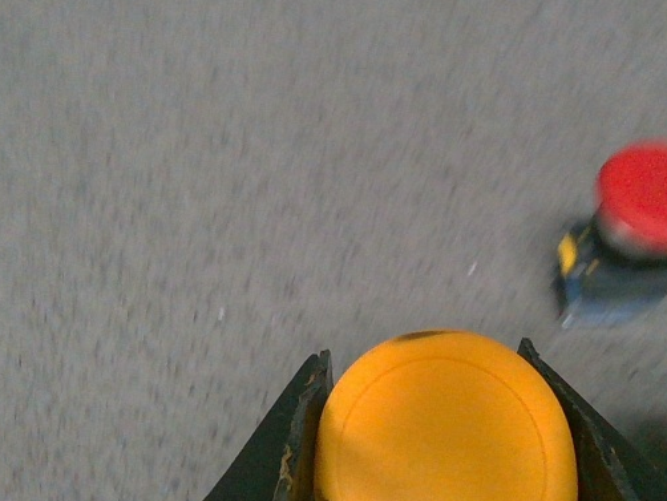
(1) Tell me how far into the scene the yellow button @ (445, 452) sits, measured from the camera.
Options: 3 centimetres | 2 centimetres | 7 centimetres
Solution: 7 centimetres
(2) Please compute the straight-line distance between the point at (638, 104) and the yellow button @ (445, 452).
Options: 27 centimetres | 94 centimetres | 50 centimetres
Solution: 27 centimetres
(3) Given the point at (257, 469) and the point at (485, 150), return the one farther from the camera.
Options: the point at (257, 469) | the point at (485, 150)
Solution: the point at (485, 150)
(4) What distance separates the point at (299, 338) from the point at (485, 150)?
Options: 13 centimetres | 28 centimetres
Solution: 13 centimetres
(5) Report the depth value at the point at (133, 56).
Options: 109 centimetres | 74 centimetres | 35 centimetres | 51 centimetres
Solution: 35 centimetres
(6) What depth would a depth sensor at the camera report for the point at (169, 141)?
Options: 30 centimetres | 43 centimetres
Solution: 30 centimetres
